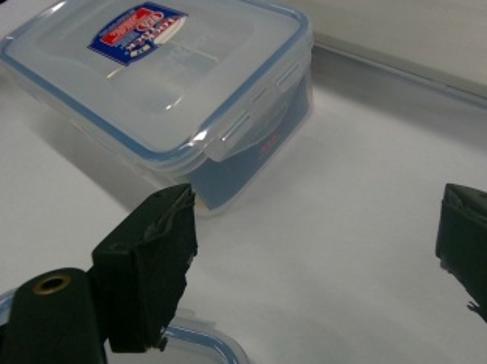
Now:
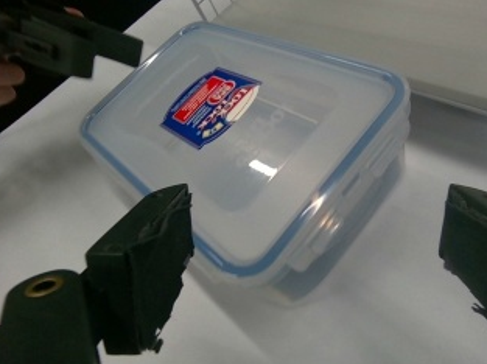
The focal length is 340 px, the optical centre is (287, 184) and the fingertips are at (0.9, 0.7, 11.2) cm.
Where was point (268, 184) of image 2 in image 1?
[186, 94]
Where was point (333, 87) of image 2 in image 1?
[250, 21]
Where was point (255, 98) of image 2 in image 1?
[181, 27]
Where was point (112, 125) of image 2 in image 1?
[34, 48]
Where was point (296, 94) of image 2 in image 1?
[217, 25]
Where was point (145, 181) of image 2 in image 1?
[70, 93]
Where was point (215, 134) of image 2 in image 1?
[142, 54]
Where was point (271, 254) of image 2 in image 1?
[188, 144]
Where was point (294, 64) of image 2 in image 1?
[218, 2]
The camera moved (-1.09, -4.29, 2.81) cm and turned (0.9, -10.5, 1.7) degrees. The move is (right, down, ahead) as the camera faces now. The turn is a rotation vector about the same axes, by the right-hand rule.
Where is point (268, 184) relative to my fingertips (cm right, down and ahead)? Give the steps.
Match in image 1: (186, 94)
Lens distortion: small
With the camera's turn undone = (186, 94) rotated by (-0.9, 10.5, -1.7) degrees = (249, 105)
Parallax in y = 105 - 184 = -79 px
Pixels from centre = 105 - 184 = -79 px
Depth = (focal length * move down - pixels from centre * move ahead) / parallax = (340 * (-4.29) - (-79) * 2.81) / (-79) = (-1458.6 - (-221.99)) / (-79) = -1236.61 / (-79) = 15.7 cm
Right of the camera = (x - centre x) * depth / focal length = (268 - 287) * 15.7 / 340 = -0.9 cm
Down from the camera = (y - centre y) * depth / focal length = (184 - 184) * 15.7 / 340 = 0.0 cm
From the fingertips = (right, down, depth) - fingertips = (-0.9, 0.0, 15.7) - (0.9, 0.7, 11.2) = (-1.8, -0.7, 4.5) cm
Between the fingers? no
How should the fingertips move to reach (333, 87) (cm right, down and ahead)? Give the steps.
Match in image 1: (250, 21)
Lens distortion: small
With the camera's turn undone = (250, 21) rotated by (-0.9, 10.5, -1.7) degrees = (308, 28)
Parallax in y = 28 - 87 = -59 px
Pixels from centre = 28 - 184 = -156 px
Depth = (focal length * move down - pixels from centre * move ahead) / parallax = (340 * (-4.29) - (-156) * 2.81) / (-59) = (-1458.6 - (-438.36)) / (-59) = -1020.24 / (-59) = 17.3 cm
Right of the camera = (x - centre x) * depth / focal length = (333 - 287) * 17.3 / 340 = 2.3 cm
Down from the camera = (y - centre y) * depth / focal length = (87 - 184) * 17.3 / 340 = -4.9 cm
From the fingertips = (right, down, depth) - fingertips = (2.3, -4.9, 17.3) - (0.9, 0.7, 11.2) = (1.4, -5.6, 6.1) cm
Between the fingers? no
